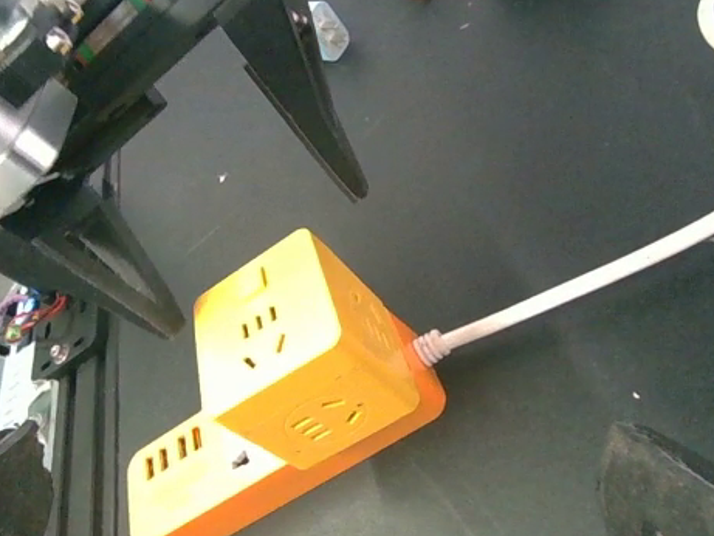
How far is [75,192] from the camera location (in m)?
0.232

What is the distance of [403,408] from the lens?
9.09 inches

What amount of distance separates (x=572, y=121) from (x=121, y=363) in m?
0.315

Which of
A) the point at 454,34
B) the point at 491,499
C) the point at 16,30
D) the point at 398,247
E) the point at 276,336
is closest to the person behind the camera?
the point at 16,30

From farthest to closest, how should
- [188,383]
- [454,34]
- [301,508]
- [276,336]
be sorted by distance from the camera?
[454,34] > [188,383] > [301,508] > [276,336]

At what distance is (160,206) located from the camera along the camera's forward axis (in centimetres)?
47.8

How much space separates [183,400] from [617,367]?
234 millimetres

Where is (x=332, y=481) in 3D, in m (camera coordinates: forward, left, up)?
(0.275, 0.011, -0.095)

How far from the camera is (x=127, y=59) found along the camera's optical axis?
0.173 m

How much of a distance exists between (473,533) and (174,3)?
21.0 centimetres

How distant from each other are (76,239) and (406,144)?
196 mm

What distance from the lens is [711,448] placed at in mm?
209

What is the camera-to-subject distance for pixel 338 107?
41.6 centimetres

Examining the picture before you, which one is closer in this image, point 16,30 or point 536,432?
point 16,30

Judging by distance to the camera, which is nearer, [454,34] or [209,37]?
[454,34]

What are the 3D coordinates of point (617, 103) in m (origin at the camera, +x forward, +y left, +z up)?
(0.296, -0.124, 0.079)

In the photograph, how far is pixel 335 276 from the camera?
0.734ft

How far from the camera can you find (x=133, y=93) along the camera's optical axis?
0.599 feet

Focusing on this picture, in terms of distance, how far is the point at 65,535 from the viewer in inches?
13.65

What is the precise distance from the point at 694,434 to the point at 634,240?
8.1 centimetres

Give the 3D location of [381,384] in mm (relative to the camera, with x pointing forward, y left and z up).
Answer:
(218, -8, -41)

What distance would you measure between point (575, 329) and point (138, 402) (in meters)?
0.262

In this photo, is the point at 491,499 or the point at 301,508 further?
the point at 301,508
